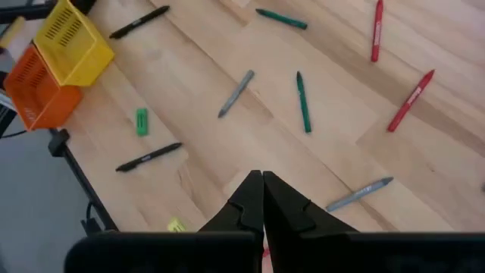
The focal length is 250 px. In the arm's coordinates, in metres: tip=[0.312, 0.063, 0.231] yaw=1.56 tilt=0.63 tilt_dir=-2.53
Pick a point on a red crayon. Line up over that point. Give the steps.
Red crayon: pixel (427, 79)
Where the gripper would land: (317, 175)
Error right in the picture ≈ 0.132 m
Error up in the picture ≈ 0.117 m
Picture right, in the arm's axes = (cos(yaw), sin(yaw)) = (cos(1.56), sin(1.56)) = (0.011, 1.000)
Picture up, in the arm's axes = (-sin(yaw), cos(yaw)) = (-1.000, 0.011)
Move = error right * picture right + error up * picture up = 0.132 * (0.011, 1.000) + 0.117 * (-1.000, 0.011) = (-0.116, 0.133) m
New position = tip + move = (0.312, 0.063) + (-0.116, 0.133) = (0.196, 0.196) m
Length of the move = sqrt((-0.116)^2 + 0.133^2) = 0.176 m
Lined up before moving (within 0.02 m)? 0.176 >= 0.02, so no
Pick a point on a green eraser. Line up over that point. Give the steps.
Green eraser: pixel (142, 112)
Where the gripper would land: (317, 175)
Error right in the picture ≈ -0.301 m
Error up in the picture ≈ 0.111 m
Picture right, in the arm's axes = (cos(yaw), sin(yaw)) = (cos(1.56), sin(1.56)) = (0.011, 1.000)
Picture up, in the arm's axes = (-sin(yaw), cos(yaw)) = (-1.000, 0.011)
Move = error right * picture right + error up * picture up = -0.301 * (0.011, 1.000) + 0.111 * (-1.000, 0.011) = (-0.114, -0.300) m
New position = tip + move = (0.312, 0.063) + (-0.114, -0.300) = (0.198, -0.237) m
Length of the move = sqrt((-0.114)^2 + (-0.300)^2) = 0.321 m
Lined up before moving (within 0.02 m)? 0.321 >= 0.02, so no
